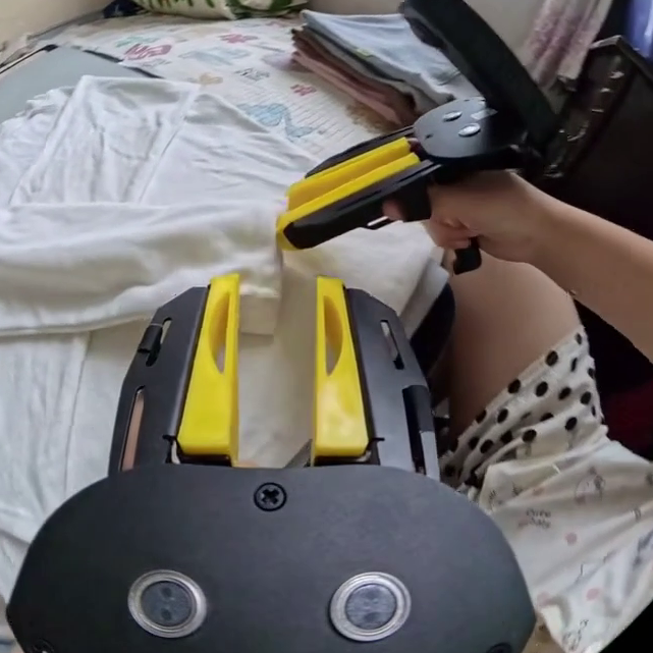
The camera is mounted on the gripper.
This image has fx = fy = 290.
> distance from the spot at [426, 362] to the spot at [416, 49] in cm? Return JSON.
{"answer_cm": 96.5}
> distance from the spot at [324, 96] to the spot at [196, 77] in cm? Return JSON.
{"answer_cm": 42.8}
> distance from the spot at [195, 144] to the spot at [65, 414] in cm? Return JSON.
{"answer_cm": 49.0}
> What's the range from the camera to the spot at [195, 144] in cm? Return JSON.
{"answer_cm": 42.1}
